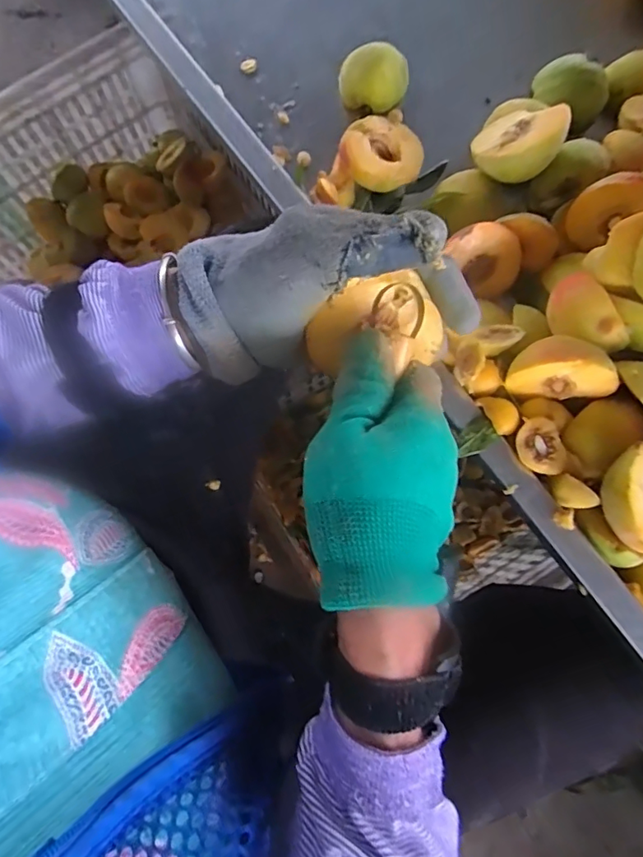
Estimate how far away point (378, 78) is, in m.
0.433
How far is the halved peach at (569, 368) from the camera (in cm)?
32.5
